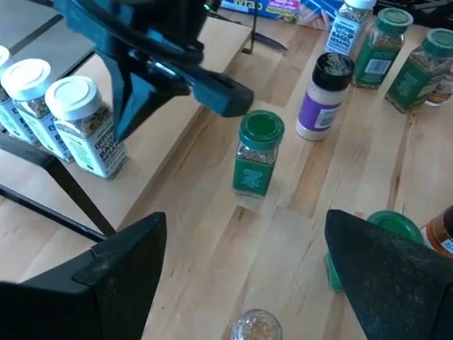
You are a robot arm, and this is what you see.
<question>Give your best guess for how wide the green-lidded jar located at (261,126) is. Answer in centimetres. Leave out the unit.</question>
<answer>3.9</answer>
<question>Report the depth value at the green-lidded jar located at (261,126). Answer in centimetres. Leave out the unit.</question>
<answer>30.0</answer>
